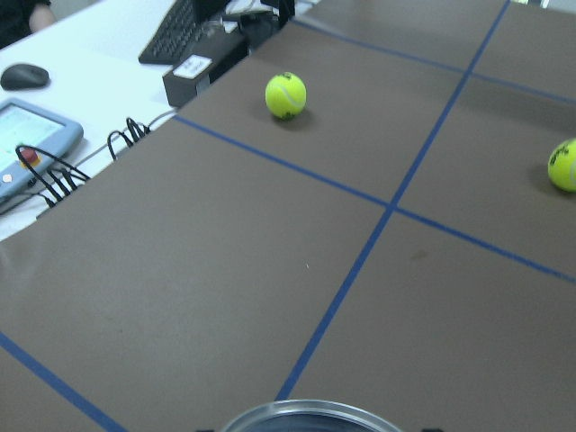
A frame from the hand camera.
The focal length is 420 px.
distance camera to the tennis ball at pixel 284,89 - 0.767 meters.
the tennis ball at pixel 284,89 grasp width - 0.079 meters.
